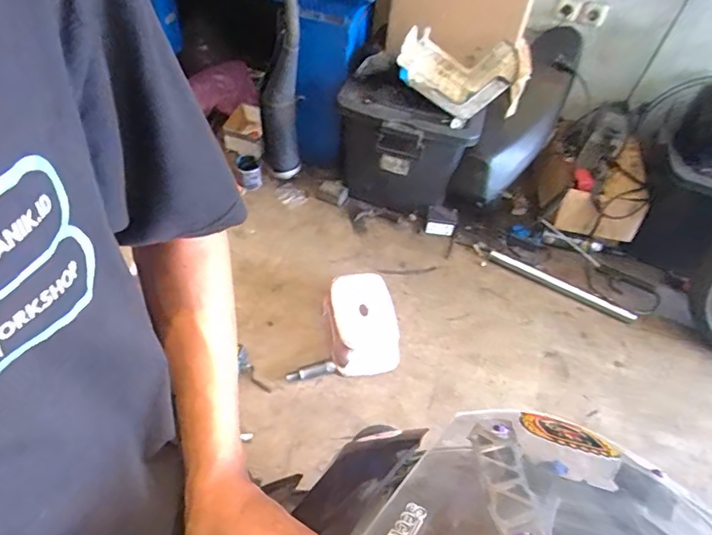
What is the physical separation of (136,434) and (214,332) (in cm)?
9.4

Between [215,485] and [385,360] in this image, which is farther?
[385,360]

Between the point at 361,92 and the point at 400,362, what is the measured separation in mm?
966

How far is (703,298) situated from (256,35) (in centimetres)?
180.5

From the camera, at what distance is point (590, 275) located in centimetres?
172.6

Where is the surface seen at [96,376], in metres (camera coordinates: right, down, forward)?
(-0.133, 0.056, 0.247)

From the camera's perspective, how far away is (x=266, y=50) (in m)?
1.79

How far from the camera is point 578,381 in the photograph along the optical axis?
1586 millimetres

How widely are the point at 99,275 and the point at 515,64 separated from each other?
1.71 m

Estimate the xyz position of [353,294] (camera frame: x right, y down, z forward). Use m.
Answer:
(-0.008, 0.086, 1.507)

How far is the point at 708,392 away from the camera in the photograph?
1.47m

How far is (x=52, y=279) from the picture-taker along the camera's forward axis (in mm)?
196

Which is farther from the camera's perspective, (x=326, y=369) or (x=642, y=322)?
(x=642, y=322)

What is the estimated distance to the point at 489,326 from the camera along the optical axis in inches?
62.24

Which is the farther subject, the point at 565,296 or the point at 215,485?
the point at 565,296

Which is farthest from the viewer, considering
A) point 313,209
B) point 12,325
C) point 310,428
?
point 313,209

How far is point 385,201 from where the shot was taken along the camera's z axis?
1955mm

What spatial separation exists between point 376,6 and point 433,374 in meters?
1.56

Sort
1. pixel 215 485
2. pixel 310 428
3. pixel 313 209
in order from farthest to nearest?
pixel 313 209, pixel 310 428, pixel 215 485

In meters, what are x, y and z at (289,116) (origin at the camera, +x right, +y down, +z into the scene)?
(-0.260, -0.596, 1.899)

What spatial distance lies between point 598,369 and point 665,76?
3.547ft

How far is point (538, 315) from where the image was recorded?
5.056 ft

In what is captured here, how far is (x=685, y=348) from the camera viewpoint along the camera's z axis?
156.1 cm
